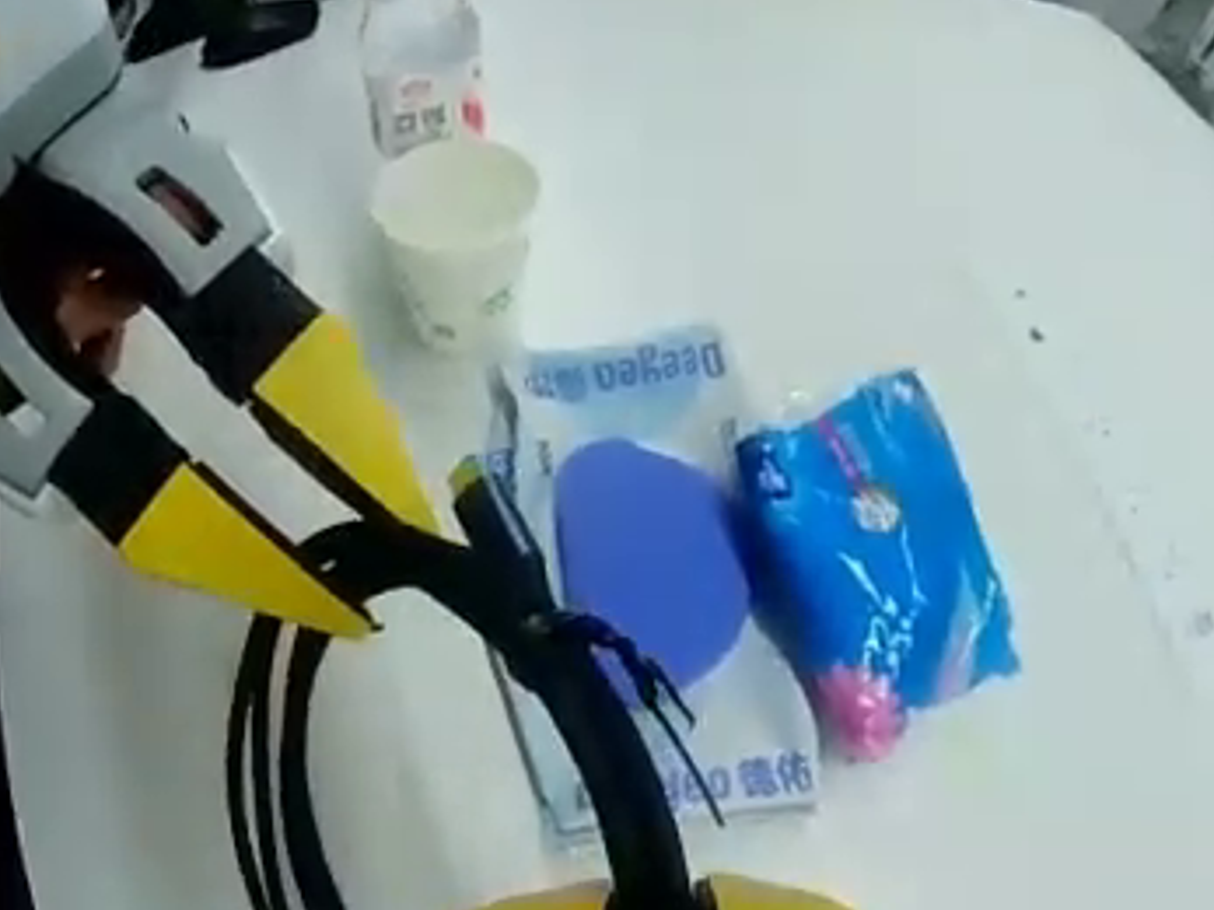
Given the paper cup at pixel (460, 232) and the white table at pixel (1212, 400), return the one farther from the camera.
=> white table
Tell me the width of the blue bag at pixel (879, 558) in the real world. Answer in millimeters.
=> 89
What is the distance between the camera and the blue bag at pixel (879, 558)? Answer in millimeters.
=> 262
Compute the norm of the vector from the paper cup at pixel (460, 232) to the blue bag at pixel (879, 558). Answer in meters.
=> 0.200
